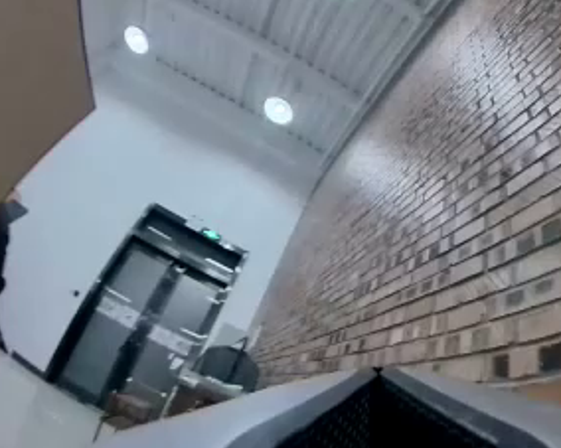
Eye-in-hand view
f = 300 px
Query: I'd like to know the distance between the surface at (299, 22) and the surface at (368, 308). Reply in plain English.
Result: About 5.19 m.
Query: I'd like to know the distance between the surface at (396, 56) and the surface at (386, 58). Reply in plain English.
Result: About 0.60 m.
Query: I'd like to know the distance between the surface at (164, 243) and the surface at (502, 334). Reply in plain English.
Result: About 5.18 m.
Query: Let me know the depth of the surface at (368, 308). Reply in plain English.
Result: About 1.01 m.
